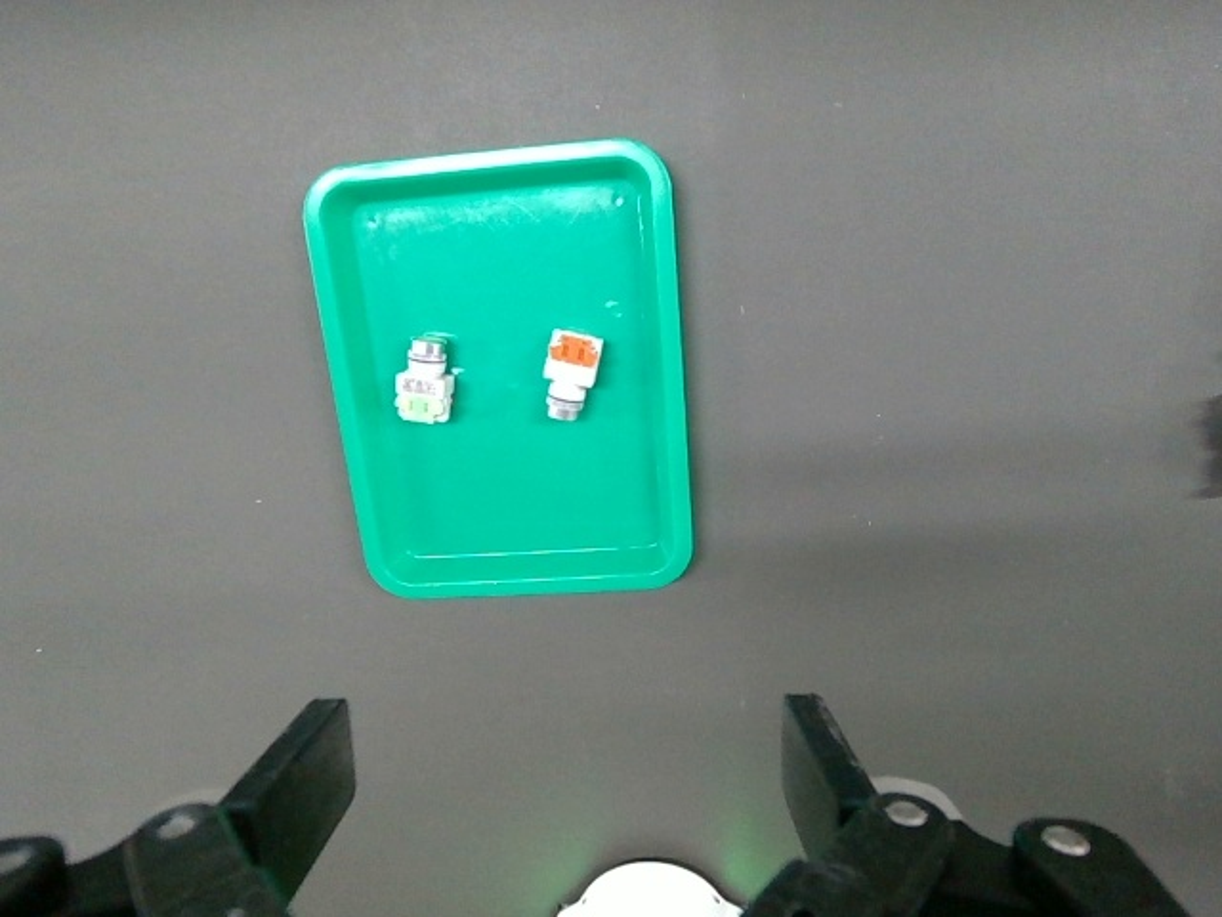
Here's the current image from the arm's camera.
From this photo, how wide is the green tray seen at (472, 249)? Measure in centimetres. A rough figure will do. 26 cm wide.
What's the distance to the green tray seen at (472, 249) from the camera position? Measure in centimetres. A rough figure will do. About 55 cm.
